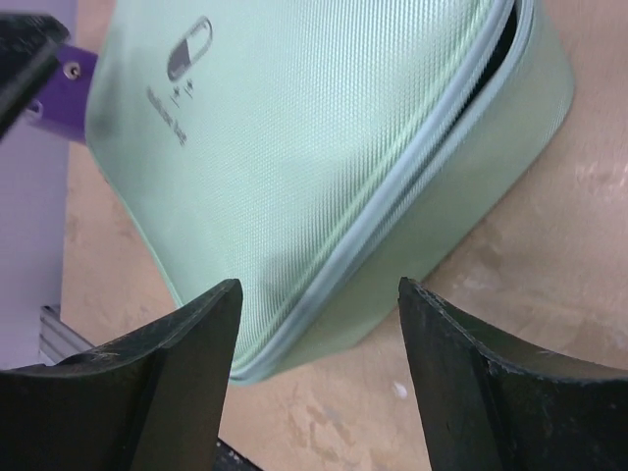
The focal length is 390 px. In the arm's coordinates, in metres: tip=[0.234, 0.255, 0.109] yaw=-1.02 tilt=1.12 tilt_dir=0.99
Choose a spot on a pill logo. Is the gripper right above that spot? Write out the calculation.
Pill logo: at (194, 43)
Going straight down, the gripper lands at: (318, 287)
Gap right in the picture ≈ -0.065 m
Gap up in the picture ≈ 0.117 m
Picture right, in the arm's axes = (cos(yaw), sin(yaw)) = (cos(-1.02), sin(-1.02)) = (0.523, -0.852)
Picture up, in the arm's axes = (-sin(yaw), cos(yaw)) = (0.852, 0.523)
Move = gap right × picture right + gap up × picture up = -0.065 × (0.523, -0.852) + 0.117 × (0.852, 0.523) = (0.066, 0.117) m
New position = tip + move = (0.234, 0.255) + (0.066, 0.117) = (0.300, 0.372) m
Distance to move = √(0.066² + 0.117²) = 0.134 m
Lined up (within 0.02 m)? 0.134 ≥ 0.02, so no
